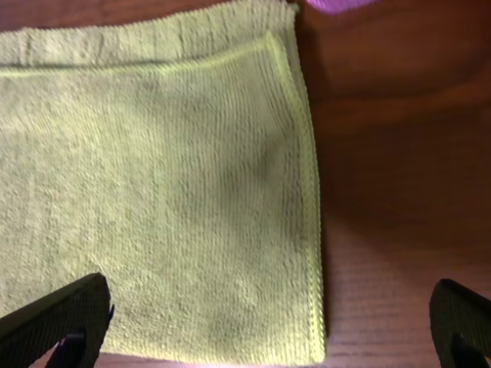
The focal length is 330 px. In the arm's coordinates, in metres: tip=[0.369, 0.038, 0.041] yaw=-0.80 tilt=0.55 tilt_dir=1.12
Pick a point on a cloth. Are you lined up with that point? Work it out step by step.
Cloth: pixel (130, 168)
Spot straight below the gripper: (291, 271)
Gap right in the image ≈ -0.079 m
Gap up in the image ≈ 0.048 m
Image right, in the arm's axes = (cos(yaw), sin(yaw)) = (cos(-0.80), sin(-0.80)) = (0.697, -0.717)
Image up, in the arm's axes = (-sin(yaw), cos(yaw)) = (0.717, 0.697)
Move = gap right * image right + gap up * image up = -0.079 * (0.697, -0.717) + 0.048 * (0.717, 0.697) = (-0.021, 0.090) m
Goal = tip + move = (0.369, 0.038) + (-0.021, 0.090) = (0.348, 0.128) m
Length of the move = sqrt((-0.021)^2 + 0.090^2) = 0.092 m
Lined up (within 0.02 m)? 0.092 >= 0.02, so no
